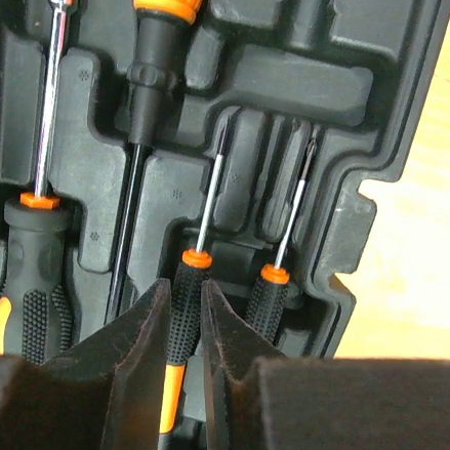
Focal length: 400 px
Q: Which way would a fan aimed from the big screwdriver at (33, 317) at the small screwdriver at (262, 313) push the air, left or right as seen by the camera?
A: Right
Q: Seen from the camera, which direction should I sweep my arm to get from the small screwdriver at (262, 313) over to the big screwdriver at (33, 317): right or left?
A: Left
